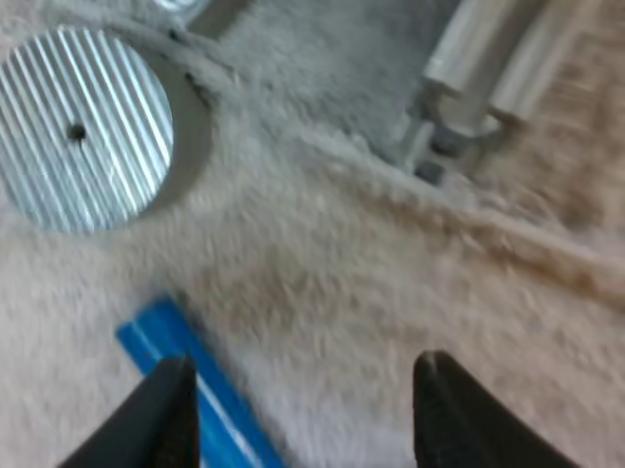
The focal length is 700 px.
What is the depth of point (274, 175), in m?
0.19
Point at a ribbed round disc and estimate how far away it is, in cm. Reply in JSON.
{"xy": [79, 136], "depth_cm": 16.6}
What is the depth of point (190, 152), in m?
0.18
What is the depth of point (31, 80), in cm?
16.6
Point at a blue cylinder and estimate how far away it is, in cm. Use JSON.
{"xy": [158, 333], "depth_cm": 18.7}
